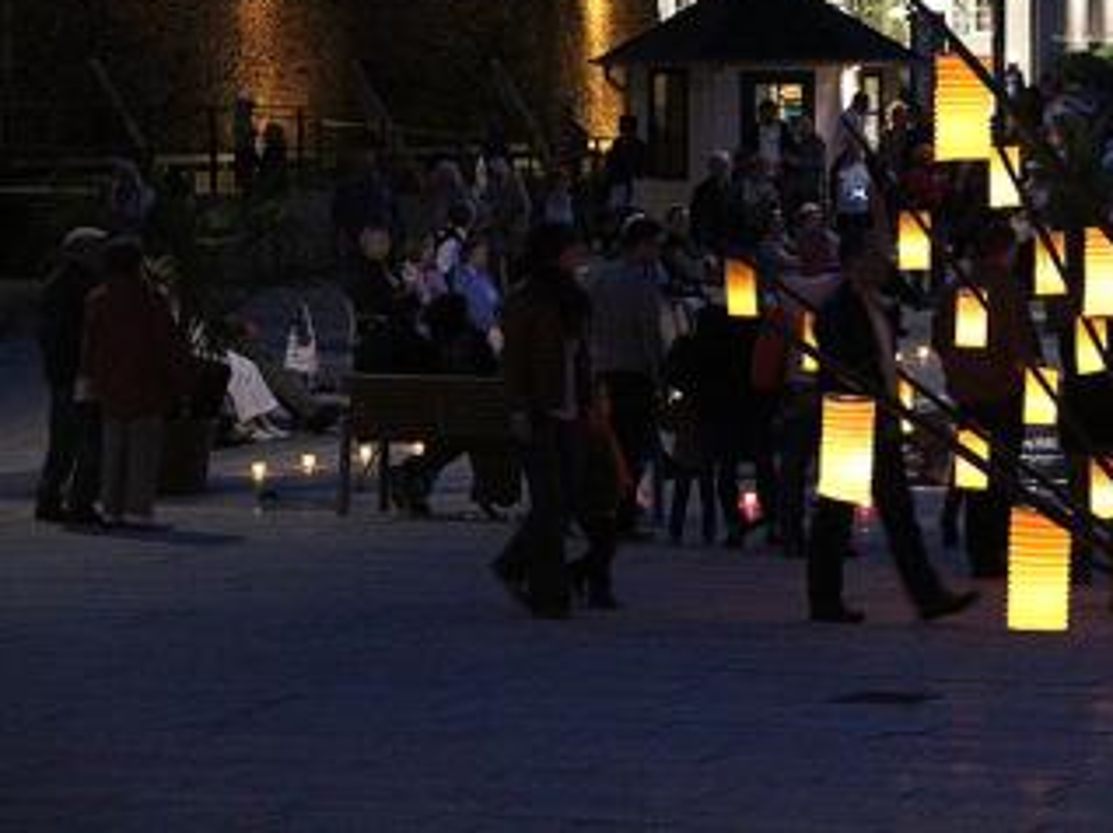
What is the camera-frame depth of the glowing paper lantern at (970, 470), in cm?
2025.0
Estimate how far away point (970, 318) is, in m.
20.375
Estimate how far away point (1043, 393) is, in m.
20.453
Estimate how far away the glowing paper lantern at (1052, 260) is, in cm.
2065.6
